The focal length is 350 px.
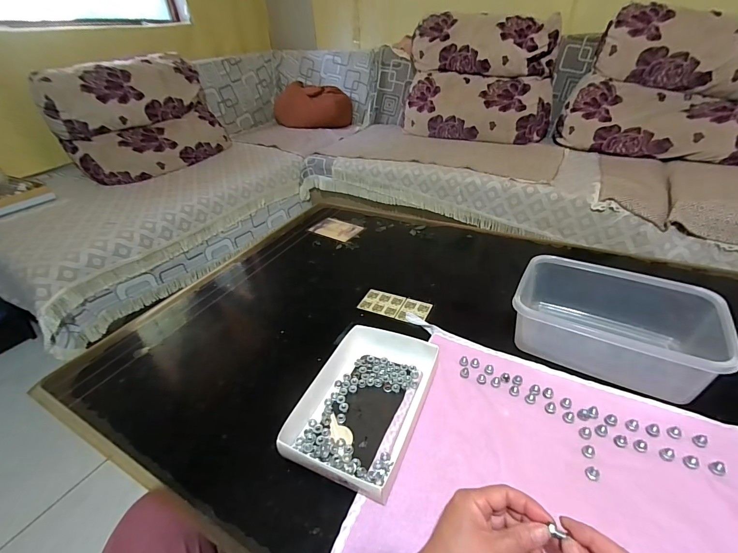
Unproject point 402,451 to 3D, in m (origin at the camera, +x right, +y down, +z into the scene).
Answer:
(0.039, 0.205, 0.407)

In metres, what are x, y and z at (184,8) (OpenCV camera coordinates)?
(-0.877, -1.276, 1.650)

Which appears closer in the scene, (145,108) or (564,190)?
(564,190)

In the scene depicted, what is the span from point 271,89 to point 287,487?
2.09 metres

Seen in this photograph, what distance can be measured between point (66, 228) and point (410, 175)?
42.14 inches

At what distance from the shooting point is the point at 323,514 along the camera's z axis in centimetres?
35.9

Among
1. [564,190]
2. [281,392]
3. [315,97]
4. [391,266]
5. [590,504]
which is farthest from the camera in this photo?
[315,97]

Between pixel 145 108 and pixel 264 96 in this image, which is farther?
pixel 264 96

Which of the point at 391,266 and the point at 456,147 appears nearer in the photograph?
the point at 391,266

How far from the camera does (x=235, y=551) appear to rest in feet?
1.09

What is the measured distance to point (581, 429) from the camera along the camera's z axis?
1.331ft

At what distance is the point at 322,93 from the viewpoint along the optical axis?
1.83m

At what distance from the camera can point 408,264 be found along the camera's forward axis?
2.401ft

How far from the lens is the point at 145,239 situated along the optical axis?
98.6 centimetres

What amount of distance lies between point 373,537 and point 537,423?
0.755 feet

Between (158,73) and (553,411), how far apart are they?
64.42 inches

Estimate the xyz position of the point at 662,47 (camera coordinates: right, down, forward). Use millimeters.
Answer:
(1081, -843, 1274)

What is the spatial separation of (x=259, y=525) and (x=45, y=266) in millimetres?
792

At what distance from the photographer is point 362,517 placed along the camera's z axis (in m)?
0.35

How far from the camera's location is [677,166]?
1234mm

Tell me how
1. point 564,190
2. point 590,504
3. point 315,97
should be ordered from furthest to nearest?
point 315,97 → point 564,190 → point 590,504

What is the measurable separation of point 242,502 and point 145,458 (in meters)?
0.14

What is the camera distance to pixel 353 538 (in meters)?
0.34
